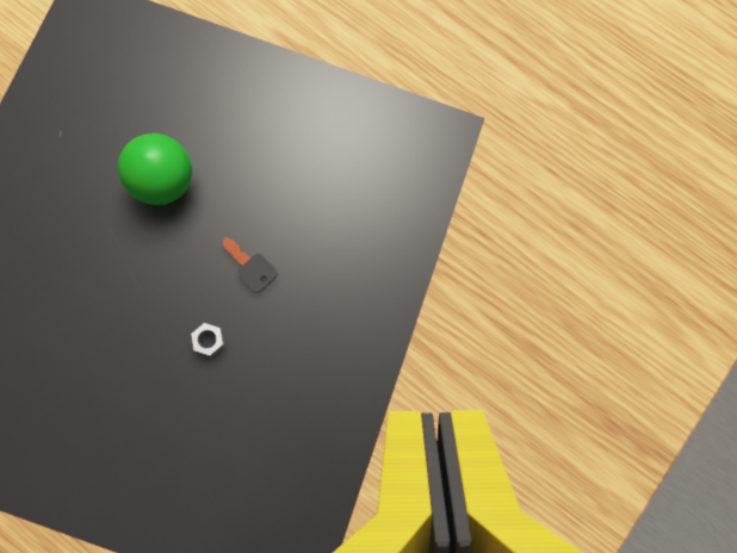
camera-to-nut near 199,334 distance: 359 millimetres.
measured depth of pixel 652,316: 384 millimetres.
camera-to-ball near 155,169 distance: 345 millimetres.
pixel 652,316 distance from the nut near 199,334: 269 millimetres.
